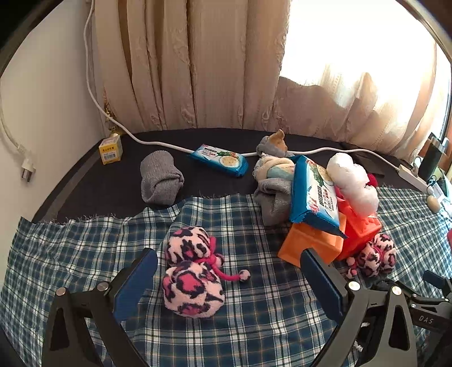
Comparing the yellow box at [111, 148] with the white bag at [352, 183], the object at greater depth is the yellow box.
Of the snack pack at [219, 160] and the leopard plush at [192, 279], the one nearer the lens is the leopard plush.
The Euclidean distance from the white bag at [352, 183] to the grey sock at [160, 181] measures 219 mm.
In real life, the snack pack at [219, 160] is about 102 mm long.
